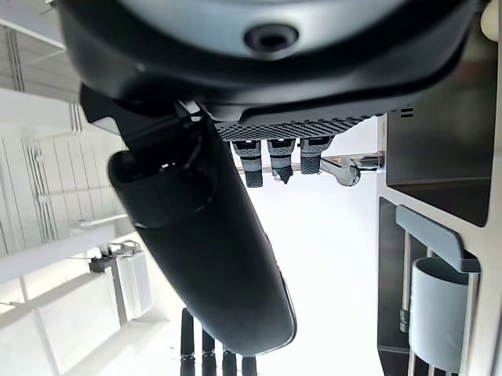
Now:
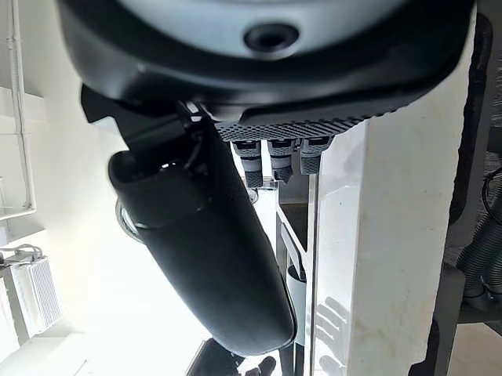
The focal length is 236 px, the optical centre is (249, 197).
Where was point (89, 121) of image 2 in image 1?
on the gripper
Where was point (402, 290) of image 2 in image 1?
out of view
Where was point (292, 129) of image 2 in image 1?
on the gripper
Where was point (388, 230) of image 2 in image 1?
out of view
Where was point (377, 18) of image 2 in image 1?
on the gripper
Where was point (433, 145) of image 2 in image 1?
out of view
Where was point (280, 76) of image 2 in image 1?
on the gripper
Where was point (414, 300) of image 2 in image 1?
out of view
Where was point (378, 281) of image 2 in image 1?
out of view
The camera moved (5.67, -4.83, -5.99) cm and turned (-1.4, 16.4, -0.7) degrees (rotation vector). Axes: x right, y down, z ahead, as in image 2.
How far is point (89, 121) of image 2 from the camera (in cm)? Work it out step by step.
Match in image 1: it moves with the camera, so can't triangulate
Depth ≈ 5.2 cm
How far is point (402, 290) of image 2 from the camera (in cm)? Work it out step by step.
Match in image 1: out of view, so can't triangulate
Depth ≈ 14.5 cm
